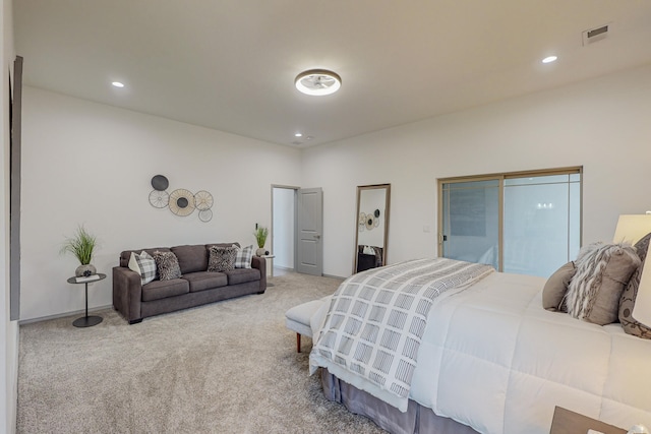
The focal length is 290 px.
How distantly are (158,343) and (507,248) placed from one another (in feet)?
15.3

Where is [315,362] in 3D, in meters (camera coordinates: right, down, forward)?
(-0.07, 1.02, 2.03)

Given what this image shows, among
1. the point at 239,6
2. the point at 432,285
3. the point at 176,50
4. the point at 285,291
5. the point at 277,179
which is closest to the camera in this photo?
the point at 432,285

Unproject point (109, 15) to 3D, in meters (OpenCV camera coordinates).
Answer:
(-1.78, -1.66, 2.39)

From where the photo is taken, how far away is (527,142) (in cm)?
396

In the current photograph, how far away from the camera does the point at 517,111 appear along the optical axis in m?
4.02

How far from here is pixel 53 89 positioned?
3738 millimetres

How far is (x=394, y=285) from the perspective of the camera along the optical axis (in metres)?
1.97

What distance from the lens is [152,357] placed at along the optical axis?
108 inches

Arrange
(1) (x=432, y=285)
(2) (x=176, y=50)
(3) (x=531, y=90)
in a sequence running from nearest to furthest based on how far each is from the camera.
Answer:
(1) (x=432, y=285), (2) (x=176, y=50), (3) (x=531, y=90)

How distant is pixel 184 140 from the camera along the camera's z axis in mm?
5027

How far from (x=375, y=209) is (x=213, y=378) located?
13.1 ft

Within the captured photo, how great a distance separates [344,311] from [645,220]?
2.72 metres

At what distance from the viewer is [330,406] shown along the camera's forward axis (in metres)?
2.05

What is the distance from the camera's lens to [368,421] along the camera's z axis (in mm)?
1910

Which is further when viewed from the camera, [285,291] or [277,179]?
[277,179]

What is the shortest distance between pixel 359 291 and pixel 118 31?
3060 millimetres

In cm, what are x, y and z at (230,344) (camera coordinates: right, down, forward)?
(-99, 132, 300)

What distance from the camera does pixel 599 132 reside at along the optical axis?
348 centimetres

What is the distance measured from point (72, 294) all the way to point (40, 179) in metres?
1.56

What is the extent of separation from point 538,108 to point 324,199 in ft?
13.3

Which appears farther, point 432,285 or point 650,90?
point 650,90
